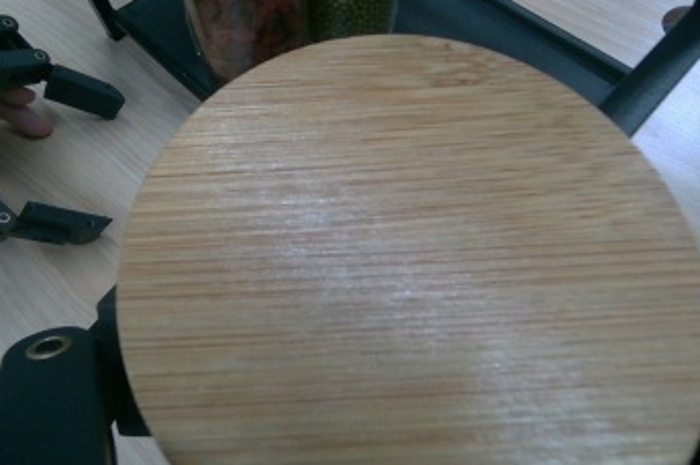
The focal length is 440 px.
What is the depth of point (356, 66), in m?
0.073
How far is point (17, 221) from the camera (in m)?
0.205
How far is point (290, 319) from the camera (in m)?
0.059
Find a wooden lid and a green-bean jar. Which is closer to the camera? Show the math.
Wooden lid: pixel (413, 296), depth ≈ 6.0 cm
Green-bean jar: pixel (352, 1), depth ≈ 24.8 cm
Comparison: 6.0 < 24.8
Answer: wooden lid
